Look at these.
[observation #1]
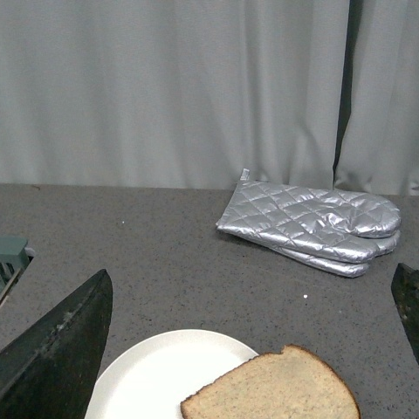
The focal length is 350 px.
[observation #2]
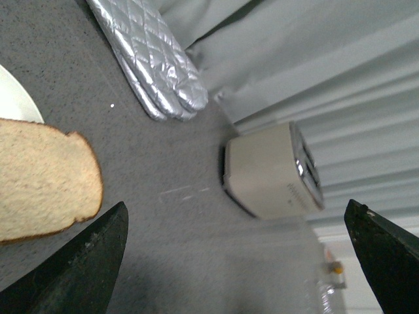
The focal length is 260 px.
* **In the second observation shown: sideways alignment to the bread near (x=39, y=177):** 6.3 inches to the left
